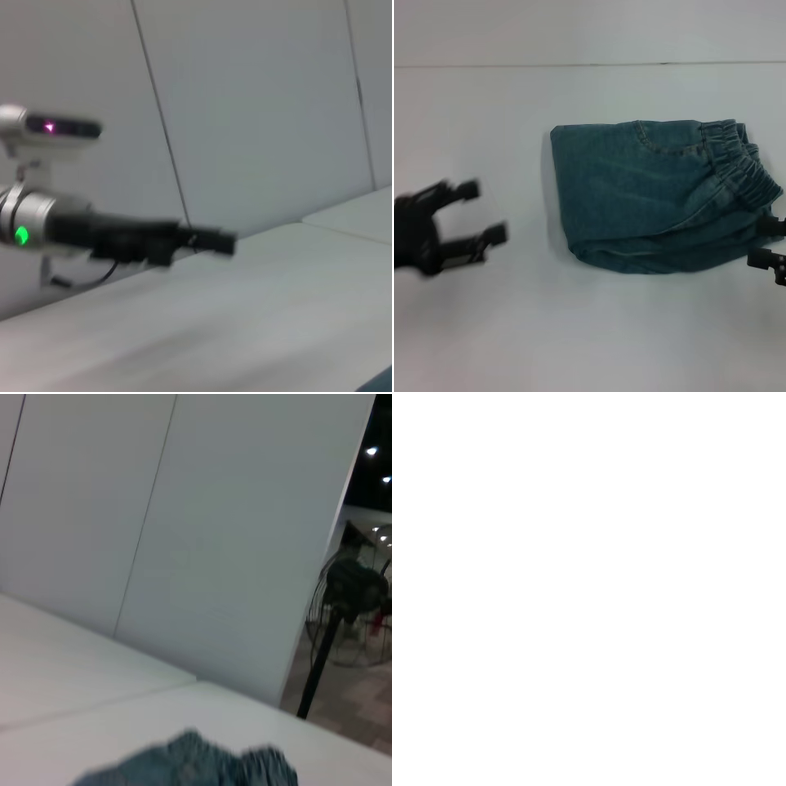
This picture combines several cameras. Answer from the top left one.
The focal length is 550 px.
Roughly how far is the spot at pixel <300, 232> from the spot at pixel <133, 303> in the actual scene? Tell me briefly.
Answer:
Estimated: 301 millimetres.
I want to know how far the spot at pixel <133, 303> is from the camera. Tell me briefly.
Answer:
Close to 749 millimetres.
Can you tell how far the spot at pixel <316, 320> is from the camera? Tell me briefly.
Answer:
That's 564 millimetres.
At what distance from the camera does the spot at pixel <105, 181> appear? Tell me briefly.
Answer:
It's roughly 828 millimetres from the lens.
